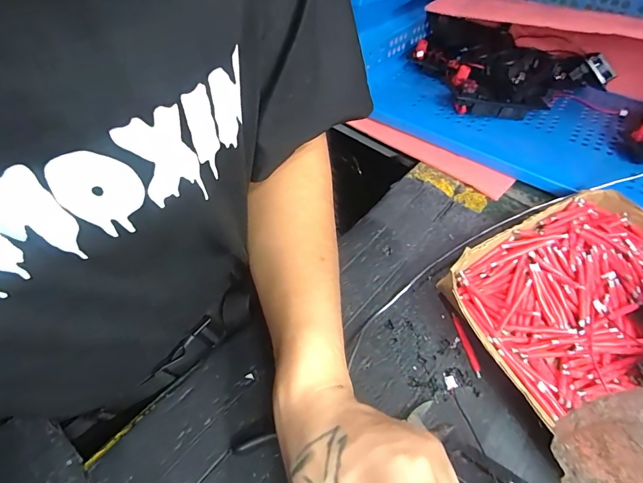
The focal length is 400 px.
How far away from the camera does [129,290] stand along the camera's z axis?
9.51 inches

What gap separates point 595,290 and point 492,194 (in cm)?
15.7

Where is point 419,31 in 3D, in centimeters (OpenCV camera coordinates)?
(15.4, -32.9, 62.6)

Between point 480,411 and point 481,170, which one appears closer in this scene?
point 480,411

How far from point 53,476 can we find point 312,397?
196 mm

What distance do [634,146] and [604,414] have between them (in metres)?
0.400

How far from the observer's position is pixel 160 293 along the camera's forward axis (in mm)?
260

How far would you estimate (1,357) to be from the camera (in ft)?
0.680

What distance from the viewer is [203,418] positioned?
297 mm

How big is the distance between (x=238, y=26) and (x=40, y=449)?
310 millimetres

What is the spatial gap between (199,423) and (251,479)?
55 mm

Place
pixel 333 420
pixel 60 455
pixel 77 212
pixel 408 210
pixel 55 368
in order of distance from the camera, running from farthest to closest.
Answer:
pixel 408 210
pixel 60 455
pixel 55 368
pixel 333 420
pixel 77 212

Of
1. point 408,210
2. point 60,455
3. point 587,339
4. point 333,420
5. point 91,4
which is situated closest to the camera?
point 91,4

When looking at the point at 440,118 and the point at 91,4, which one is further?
the point at 440,118

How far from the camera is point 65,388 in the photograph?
26.7 centimetres

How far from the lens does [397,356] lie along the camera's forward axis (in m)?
0.332

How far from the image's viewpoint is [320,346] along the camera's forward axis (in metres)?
0.256

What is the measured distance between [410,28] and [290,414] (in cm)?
59.4

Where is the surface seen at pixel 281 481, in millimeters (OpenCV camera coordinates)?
(-27, 165, 275)

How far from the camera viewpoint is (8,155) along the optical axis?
0.499 ft

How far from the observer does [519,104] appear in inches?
20.21

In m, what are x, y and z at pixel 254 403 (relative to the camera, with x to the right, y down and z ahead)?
(-0.051, 0.124, 0.305)

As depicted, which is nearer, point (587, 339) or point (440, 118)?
point (587, 339)
